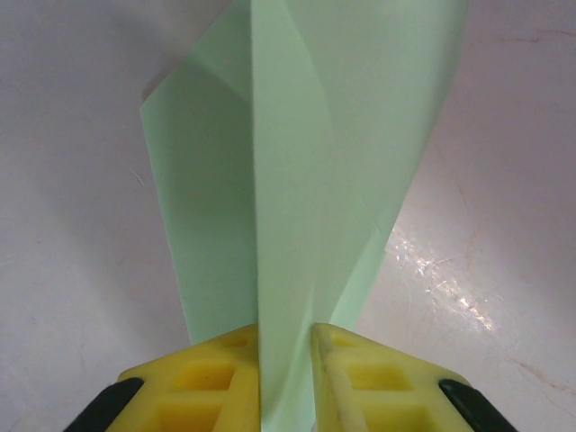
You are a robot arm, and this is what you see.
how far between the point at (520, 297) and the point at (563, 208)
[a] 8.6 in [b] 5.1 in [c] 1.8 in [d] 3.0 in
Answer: [c]
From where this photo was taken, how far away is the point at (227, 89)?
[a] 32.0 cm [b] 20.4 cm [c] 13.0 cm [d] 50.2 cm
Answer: [c]
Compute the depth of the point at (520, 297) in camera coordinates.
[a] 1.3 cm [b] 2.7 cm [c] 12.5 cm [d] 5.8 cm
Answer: [c]
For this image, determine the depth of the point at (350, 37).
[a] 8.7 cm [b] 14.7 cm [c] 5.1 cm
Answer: [b]
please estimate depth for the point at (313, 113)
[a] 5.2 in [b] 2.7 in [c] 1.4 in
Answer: [a]
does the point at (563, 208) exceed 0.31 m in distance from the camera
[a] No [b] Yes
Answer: [a]
